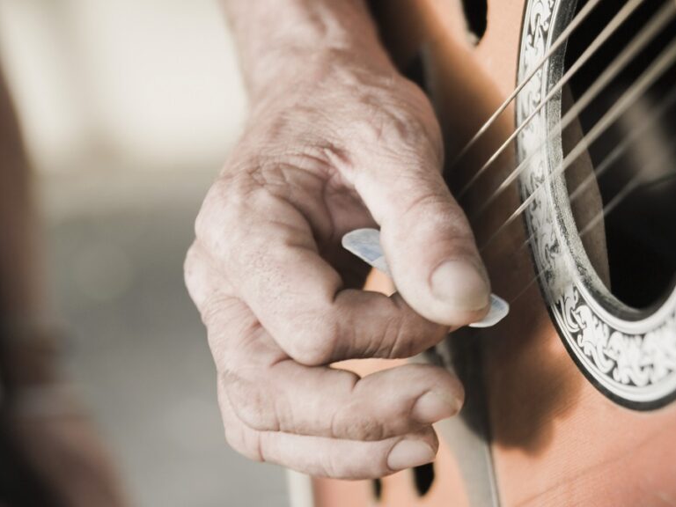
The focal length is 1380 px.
[request] Judging from the image, how far is point (296,200) from the white guitar pick seen at (378,260)? Reply in plain English.
[reply] Point (296,200) and the white guitar pick seen at (378,260) sit about 0.021 m from each other.
[request] Judging from the image, how far is point (539,193) from point (542,260)? Reply in plain English.
[reply] Point (539,193) and point (542,260) sit about 0.012 m from each other.
[request] camera to the white guitar pick seen at (378,260) distance pls
Reply in plain English.
[reply] The estimated depth of the white guitar pick seen at (378,260) from the camera is 0.245 m.
[request] How far back from the lens is point (431,287)? Reply in plain English.
[reply] The camera sees point (431,287) at a depth of 0.224 m.
[request] How far back from the lens is point (296,200)? Reply in plain English.
[reply] Relative to the camera, point (296,200) sits at a depth of 0.254 m.
